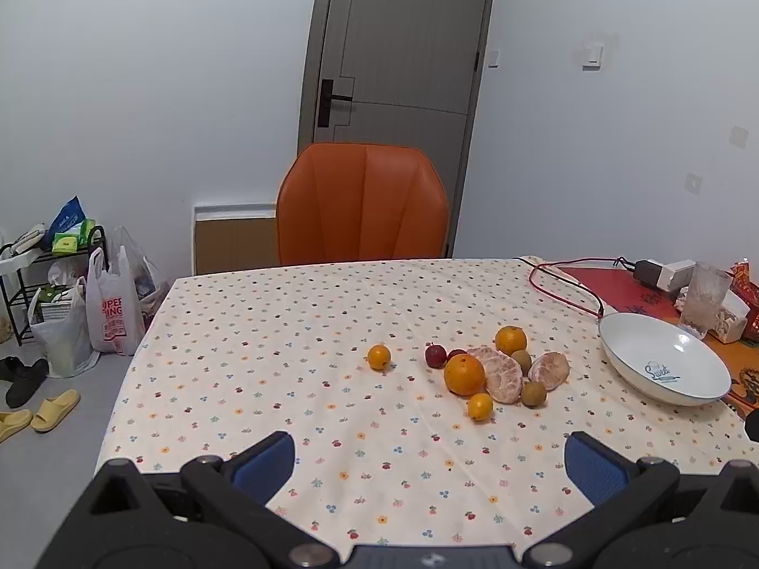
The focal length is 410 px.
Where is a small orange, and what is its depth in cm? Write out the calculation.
Pixel: (462, 373)
Edge pixels: (464, 353), (464, 396)
Apparent size = 396 - 353 = 43 px
Actual size ≈ 4.3 cm
Distance from the camera = focal length × actual size / apparent size = 410 × 4.3 / 43 = 41.0 cm
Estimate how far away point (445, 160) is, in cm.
206.1
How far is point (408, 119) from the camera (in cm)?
186.5
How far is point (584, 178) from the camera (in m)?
1.33
